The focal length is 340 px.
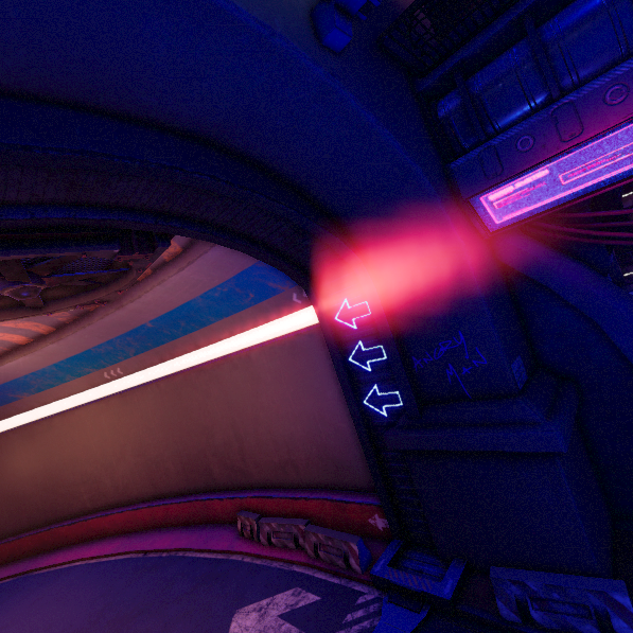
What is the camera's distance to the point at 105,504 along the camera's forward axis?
67.5ft

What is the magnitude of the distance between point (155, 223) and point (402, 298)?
6544 millimetres

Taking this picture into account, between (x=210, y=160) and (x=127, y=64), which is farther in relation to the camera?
(x=210, y=160)

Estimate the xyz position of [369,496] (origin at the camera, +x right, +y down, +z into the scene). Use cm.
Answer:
(189, 639, 1221)

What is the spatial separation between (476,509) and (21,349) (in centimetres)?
2086

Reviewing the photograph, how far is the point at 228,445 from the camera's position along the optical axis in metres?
16.6

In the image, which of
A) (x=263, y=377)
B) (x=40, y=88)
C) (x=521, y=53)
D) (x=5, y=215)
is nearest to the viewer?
(x=40, y=88)

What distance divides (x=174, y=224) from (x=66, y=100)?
333 centimetres

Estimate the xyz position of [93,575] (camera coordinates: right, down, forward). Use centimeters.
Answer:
(-1054, 1222, 1642)

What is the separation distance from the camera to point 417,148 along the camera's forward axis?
7.51 metres

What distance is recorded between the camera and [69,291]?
1094cm

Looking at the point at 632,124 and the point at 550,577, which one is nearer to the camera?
the point at 632,124

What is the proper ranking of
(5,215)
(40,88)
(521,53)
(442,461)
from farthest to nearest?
(442,461) → (521,53) → (5,215) → (40,88)

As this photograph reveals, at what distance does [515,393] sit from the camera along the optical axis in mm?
8032

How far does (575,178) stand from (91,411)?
2457cm

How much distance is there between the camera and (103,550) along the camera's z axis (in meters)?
18.3

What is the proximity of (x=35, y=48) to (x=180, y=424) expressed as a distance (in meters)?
17.0

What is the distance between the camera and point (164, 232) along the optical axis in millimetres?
8321

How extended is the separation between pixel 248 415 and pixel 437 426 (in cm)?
925

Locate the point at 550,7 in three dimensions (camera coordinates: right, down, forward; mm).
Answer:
(5000, -6589, 7054)

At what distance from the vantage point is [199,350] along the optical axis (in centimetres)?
1695

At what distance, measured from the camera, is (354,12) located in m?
5.62

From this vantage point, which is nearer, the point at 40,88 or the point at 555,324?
the point at 40,88
